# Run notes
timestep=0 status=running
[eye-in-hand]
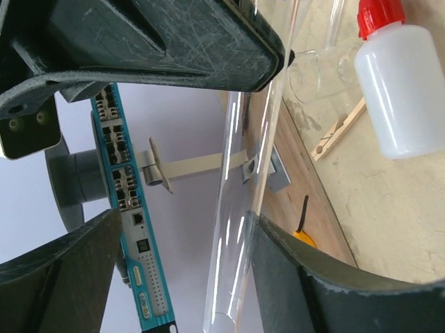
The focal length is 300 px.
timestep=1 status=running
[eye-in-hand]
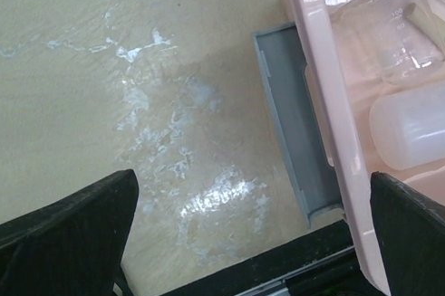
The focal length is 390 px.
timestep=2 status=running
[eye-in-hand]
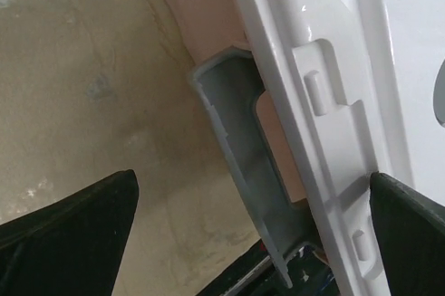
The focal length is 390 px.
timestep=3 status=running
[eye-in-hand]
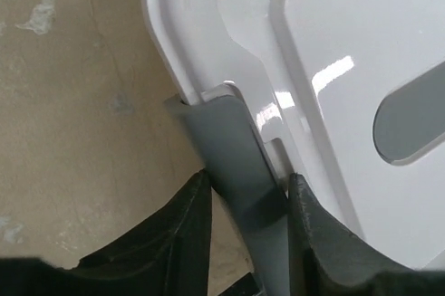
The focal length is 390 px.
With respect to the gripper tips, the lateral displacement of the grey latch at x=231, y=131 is 0.006 m to the left.
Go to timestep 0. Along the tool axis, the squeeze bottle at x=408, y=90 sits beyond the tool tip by 0.126 m.
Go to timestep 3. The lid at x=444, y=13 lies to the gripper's right.
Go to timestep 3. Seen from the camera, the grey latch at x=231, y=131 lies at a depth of 0.129 m.
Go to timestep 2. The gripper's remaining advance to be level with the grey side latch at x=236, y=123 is 0.010 m.
